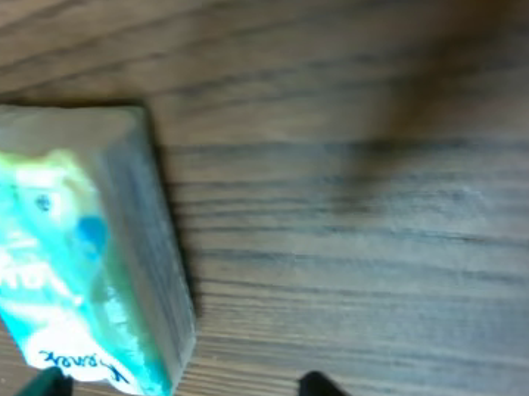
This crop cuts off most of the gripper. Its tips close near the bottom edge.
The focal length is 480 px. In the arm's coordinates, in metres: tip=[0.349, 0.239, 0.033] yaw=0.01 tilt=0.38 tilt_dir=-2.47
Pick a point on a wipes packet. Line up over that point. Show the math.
Wipes packet: at (36, 177)
Going straight down, the gripper lands at: (244, 263)
Gap right in the image ≈ -0.037 m
Gap up in the image ≈ 0.036 m
Image right, in the arm's axes = (cos(yaw), sin(yaw)) = (cos(0.01), sin(0.01)) = (1.000, 0.010)
Image up, in the arm's axes = (-sin(yaw), cos(yaw)) = (-0.010, 1.000)
Move = gap right × image right + gap up × image up = -0.037 × (1.000, 0.010) + 0.036 × (-0.010, 1.000) = (-0.037, 0.036) m
Goal = tip + move = (0.349, 0.239) + (-0.037, 0.036) = (0.312, 0.275) m
Distance to move = √((-0.037)² + 0.036²) = 0.052 m
Lined up before the move (within 0.02 m)? 0.052 ≥ 0.02, so no
